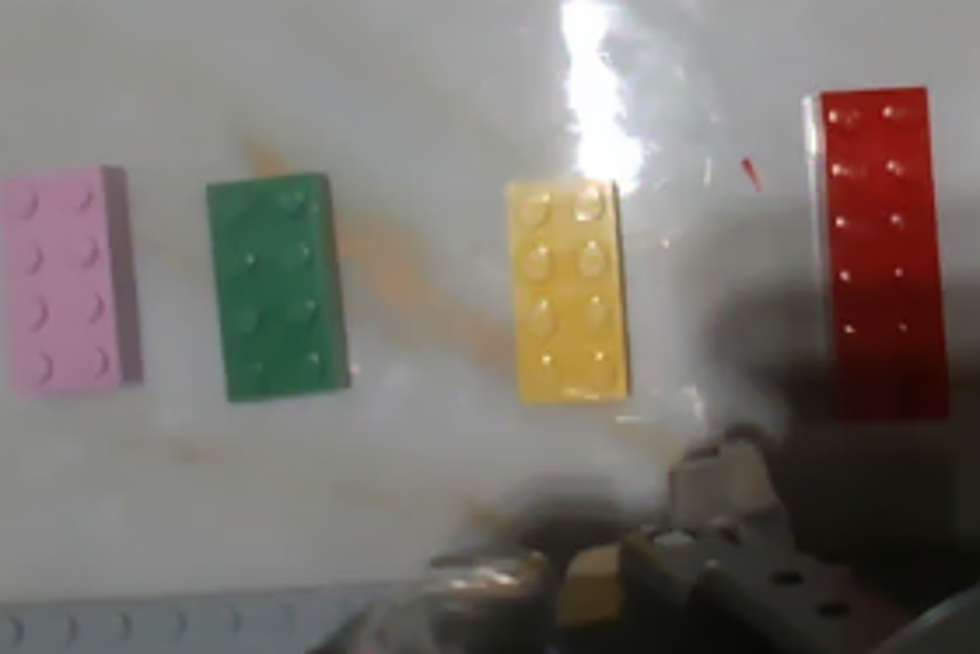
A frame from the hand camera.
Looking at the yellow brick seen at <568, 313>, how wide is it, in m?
0.015 meters.
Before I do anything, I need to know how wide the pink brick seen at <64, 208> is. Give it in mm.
18 millimeters.
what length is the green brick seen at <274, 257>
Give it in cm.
3.1 centimeters.
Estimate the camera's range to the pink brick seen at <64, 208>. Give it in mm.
231 millimeters.
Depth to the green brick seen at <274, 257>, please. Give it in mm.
231 millimeters.
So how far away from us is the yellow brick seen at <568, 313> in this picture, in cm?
23.1 centimeters.
